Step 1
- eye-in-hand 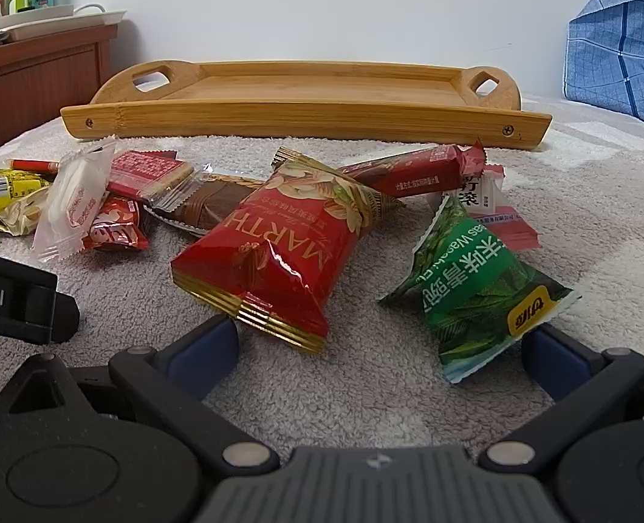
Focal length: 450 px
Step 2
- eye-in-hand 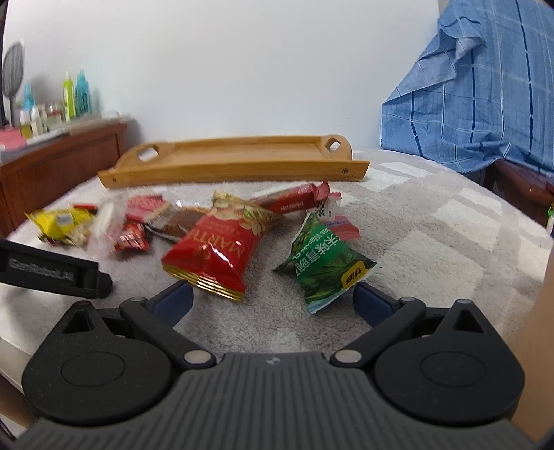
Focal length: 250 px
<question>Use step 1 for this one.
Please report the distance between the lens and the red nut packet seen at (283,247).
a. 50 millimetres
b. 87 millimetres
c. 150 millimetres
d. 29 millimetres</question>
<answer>c</answer>
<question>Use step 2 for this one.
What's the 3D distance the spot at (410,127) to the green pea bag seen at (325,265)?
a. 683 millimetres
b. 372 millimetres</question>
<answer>a</answer>
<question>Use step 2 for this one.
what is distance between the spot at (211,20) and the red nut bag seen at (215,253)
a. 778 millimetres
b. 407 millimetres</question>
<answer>a</answer>
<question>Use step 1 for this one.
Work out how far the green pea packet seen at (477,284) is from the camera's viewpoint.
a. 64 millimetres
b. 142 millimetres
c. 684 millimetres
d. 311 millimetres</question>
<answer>b</answer>
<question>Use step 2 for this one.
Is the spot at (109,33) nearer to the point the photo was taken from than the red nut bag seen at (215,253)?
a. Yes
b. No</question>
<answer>b</answer>
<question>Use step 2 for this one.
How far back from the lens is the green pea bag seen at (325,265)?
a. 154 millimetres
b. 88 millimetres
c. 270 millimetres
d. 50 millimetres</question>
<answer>a</answer>
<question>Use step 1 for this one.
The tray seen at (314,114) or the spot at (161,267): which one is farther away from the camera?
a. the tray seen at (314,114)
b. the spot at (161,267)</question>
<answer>a</answer>
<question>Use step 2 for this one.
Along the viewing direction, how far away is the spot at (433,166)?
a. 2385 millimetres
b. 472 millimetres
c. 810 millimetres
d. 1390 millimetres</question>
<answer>b</answer>
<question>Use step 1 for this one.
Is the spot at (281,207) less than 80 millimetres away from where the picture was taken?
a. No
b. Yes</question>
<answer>a</answer>
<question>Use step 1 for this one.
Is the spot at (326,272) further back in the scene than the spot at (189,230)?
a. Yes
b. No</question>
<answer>b</answer>
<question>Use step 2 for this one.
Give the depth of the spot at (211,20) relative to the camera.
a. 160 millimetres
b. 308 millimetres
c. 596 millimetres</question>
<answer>c</answer>
